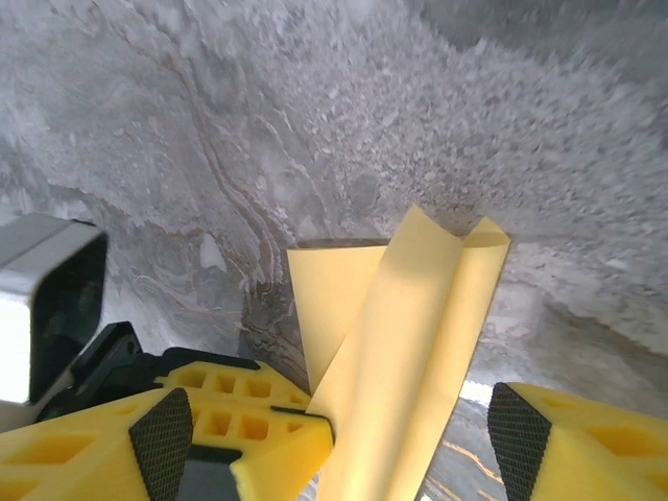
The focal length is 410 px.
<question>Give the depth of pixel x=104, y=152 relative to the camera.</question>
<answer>The distance from the camera to pixel x=104, y=152 is 25.7 centimeters.</answer>
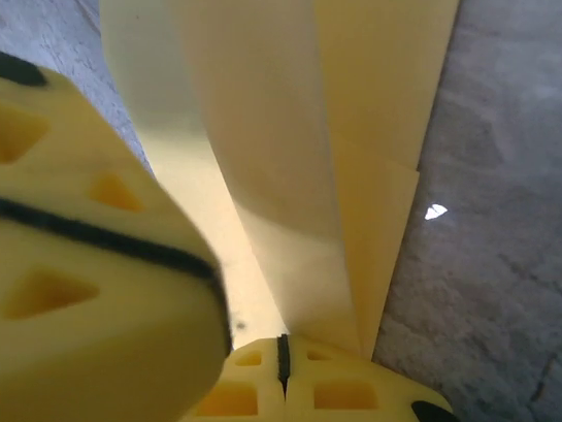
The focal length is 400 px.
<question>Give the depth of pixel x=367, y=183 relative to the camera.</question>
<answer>The distance from the camera to pixel x=367, y=183 is 6.6 centimeters.</answer>
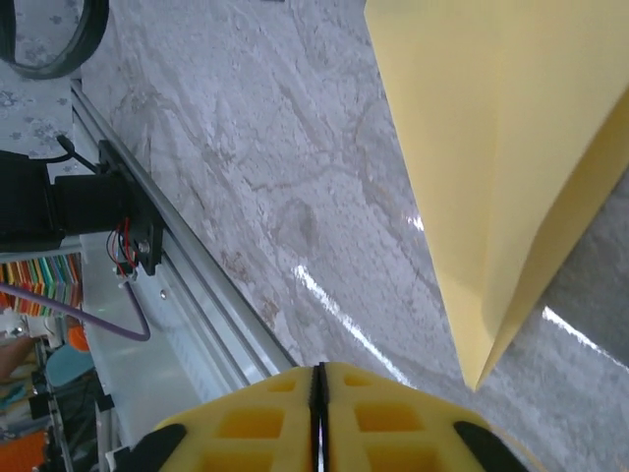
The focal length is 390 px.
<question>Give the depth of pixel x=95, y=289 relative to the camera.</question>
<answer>The distance from the camera to pixel x=95, y=289 is 66.5 centimeters.</answer>
